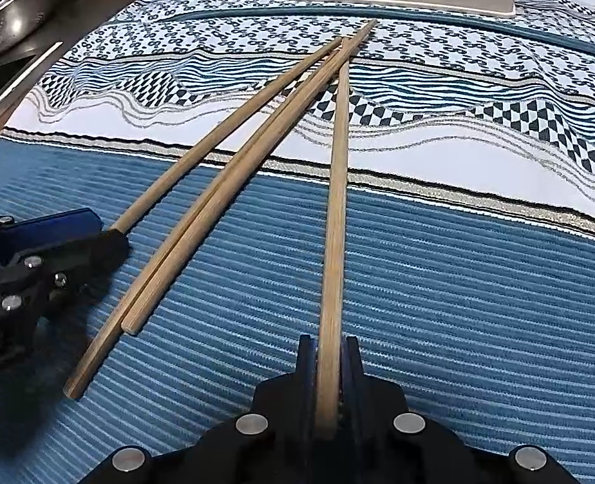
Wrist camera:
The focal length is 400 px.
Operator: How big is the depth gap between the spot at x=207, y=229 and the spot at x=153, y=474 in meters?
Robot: 0.103
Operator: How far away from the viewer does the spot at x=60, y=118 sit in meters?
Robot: 0.264
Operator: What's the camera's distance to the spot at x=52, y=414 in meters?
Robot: 0.131
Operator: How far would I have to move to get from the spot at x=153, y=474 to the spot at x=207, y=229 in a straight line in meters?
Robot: 0.116
